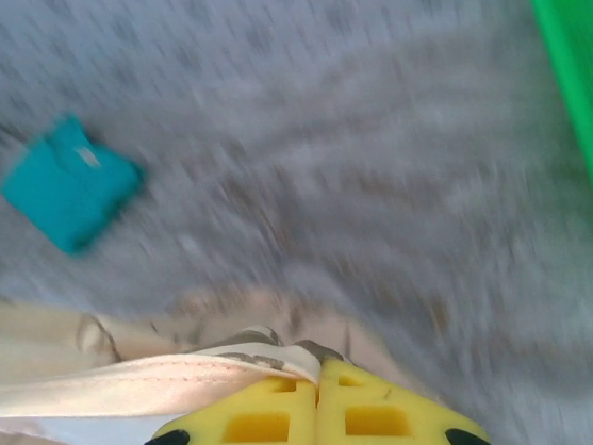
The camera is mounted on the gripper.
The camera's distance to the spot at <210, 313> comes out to 18 in.
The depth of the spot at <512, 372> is 13 in.
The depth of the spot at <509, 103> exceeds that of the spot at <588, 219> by 3 in.
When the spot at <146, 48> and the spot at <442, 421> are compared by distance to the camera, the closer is the spot at <442, 421>.
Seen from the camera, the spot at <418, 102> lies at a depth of 19 in.
